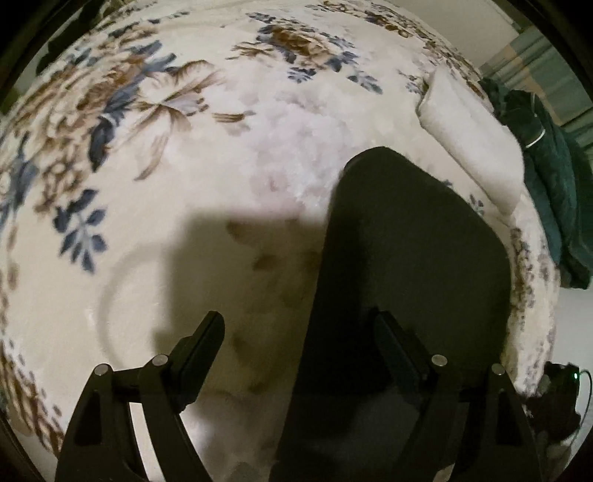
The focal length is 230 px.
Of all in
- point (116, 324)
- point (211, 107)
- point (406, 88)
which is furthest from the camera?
point (406, 88)

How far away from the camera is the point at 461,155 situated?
0.241 metres

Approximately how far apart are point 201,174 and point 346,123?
14.3cm

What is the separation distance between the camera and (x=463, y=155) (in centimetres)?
24.0

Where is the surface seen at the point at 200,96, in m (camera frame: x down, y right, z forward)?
(-0.136, -0.082, 0.153)

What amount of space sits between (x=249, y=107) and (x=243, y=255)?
128mm

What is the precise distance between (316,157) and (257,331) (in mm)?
137

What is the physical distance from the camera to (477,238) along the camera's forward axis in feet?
0.486

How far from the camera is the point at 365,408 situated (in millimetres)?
106

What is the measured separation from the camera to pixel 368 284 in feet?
0.405

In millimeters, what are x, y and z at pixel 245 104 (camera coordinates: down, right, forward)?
(-127, -42, 163)

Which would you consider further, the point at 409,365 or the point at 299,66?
the point at 299,66

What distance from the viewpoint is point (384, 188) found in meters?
0.142

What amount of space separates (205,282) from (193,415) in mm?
91

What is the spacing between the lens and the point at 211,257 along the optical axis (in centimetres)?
13.5

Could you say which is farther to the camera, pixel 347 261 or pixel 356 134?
pixel 356 134

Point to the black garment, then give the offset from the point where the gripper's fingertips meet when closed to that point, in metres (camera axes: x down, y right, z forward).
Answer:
[407,267], offset (-0.025, 0.071, -0.001)

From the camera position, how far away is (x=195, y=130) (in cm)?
14.6
